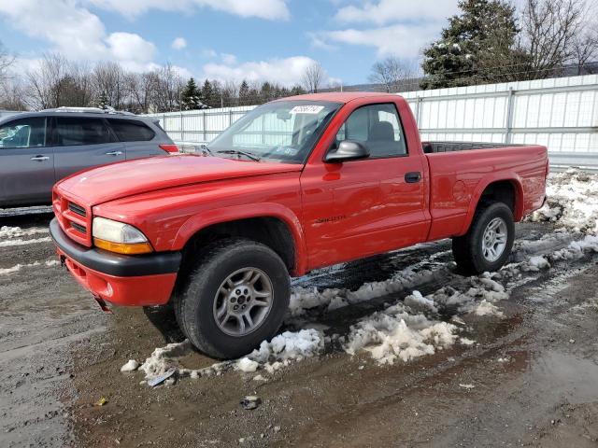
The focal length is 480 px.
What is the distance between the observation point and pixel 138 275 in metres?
2.89

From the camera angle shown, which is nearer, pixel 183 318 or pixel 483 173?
pixel 183 318

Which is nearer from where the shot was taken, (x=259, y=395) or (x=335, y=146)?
(x=259, y=395)

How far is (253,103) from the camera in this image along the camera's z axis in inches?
1132

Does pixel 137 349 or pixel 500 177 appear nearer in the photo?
pixel 137 349

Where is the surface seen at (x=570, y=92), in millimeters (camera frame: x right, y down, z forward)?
(7879, -3811, 13914)

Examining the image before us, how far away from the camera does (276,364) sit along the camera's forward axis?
3.26 metres

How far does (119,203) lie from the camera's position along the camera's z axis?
117 inches

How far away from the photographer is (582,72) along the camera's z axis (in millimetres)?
28609

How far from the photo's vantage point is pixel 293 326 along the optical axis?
388 cm

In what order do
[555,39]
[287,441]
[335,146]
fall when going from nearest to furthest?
[287,441] < [335,146] < [555,39]

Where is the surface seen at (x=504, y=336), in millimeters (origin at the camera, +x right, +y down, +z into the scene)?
(1628, 894, 3805)

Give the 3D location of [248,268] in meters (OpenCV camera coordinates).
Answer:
(-0.35, 0.30, 3.29)

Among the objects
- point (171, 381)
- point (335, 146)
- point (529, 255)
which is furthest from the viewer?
point (529, 255)

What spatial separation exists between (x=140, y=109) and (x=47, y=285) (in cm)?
6149

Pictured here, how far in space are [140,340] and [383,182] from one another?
7.56 ft

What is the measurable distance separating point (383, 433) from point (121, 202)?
6.74ft

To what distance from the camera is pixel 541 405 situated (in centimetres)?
286

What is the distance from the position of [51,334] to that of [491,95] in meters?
15.4

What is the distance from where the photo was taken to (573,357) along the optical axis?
349 centimetres

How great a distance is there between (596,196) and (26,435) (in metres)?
10.1

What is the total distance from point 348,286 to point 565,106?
1249 centimetres

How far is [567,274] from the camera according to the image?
17.4ft
